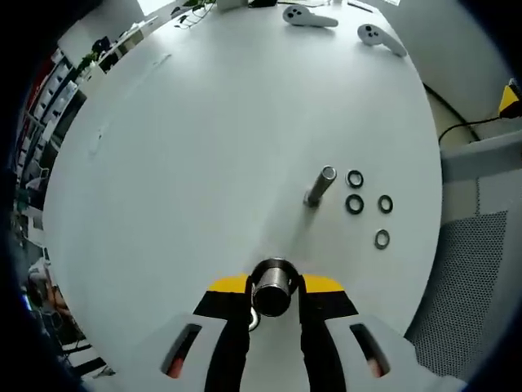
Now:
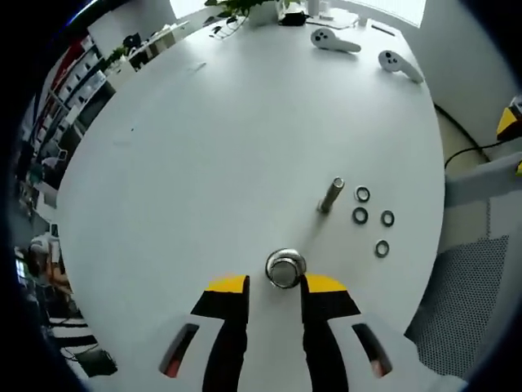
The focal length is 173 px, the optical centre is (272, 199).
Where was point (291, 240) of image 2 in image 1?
[280, 236]
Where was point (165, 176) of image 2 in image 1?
[136, 182]
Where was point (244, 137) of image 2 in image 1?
[215, 127]
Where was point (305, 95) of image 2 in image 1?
[281, 75]
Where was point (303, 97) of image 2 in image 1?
[279, 77]
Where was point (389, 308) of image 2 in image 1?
[393, 300]
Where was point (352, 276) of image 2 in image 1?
[352, 271]
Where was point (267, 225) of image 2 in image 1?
[249, 226]
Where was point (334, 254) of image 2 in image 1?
[329, 250]
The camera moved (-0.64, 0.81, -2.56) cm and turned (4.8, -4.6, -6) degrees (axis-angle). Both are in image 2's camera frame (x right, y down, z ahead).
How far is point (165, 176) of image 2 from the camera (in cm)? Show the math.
Same point in image 1: (136, 182)
Lens distortion: too large to triangulate
Depth by eye ≈ 22.0 cm
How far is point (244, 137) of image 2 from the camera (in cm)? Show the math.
Same point in image 1: (215, 127)
Lens distortion: too large to triangulate
Depth by eye ≈ 22.5 cm
